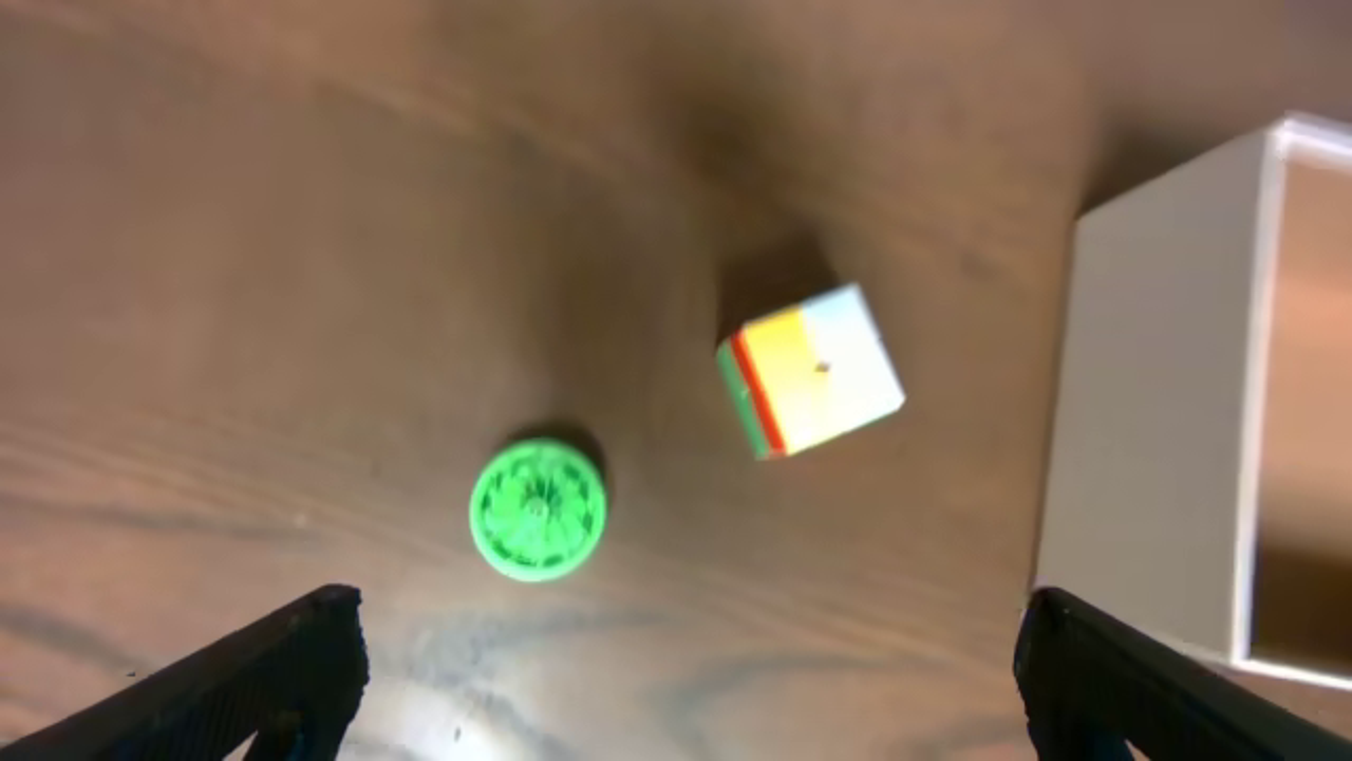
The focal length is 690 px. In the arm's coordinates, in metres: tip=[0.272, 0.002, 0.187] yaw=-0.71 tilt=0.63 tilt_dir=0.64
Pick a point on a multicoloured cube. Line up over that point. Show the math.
Multicoloured cube: at (805, 366)
Where the gripper would land: (603, 536)
Offset right in the image ≈ 0.070 m
Offset up in the image ≈ 0.064 m
Image right, in the arm's axes = (cos(yaw), sin(yaw)) = (cos(-0.71), sin(-0.71)) = (0.758, -0.652)
Image up, in the arm's axes = (-sin(yaw), cos(yaw)) = (0.652, 0.758)
Move = offset right × image right + offset up × image up = 0.070 × (0.758, -0.652) + 0.064 × (0.652, 0.758) = (0.095, 0.003) m
Target = tip + move = (0.272, 0.002) + (0.095, 0.003) = (0.367, 0.005) m
Distance to move = √(0.095² + 0.003²) = 0.095 m
Lined up before the move (within 0.02 m)? 0.095 ≥ 0.02, so no
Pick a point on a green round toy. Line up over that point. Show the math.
Green round toy: at (537, 504)
Where the gripper would land: (603, 536)
Offset right in the image ≈ -0.027 m
Offset up in the image ≈ 0.014 m
Image right, in the arm's axes = (cos(yaw), sin(yaw)) = (cos(-0.71), sin(-0.71)) = (0.758, -0.652)
Image up, in the arm's axes = (-sin(yaw), cos(yaw)) = (0.652, 0.758)
Move = offset right × image right + offset up × image up = -0.027 × (0.758, -0.652) + 0.014 × (0.652, 0.758) = (-0.011, 0.028) m
Target = tip + move = (0.272, 0.002) + (-0.011, 0.028) = (0.261, 0.030) m
Distance to move = √((-0.011)² + 0.028²) = 0.030 m
Lined up before the move (within 0.02 m)? 0.030 ≥ 0.02, so no
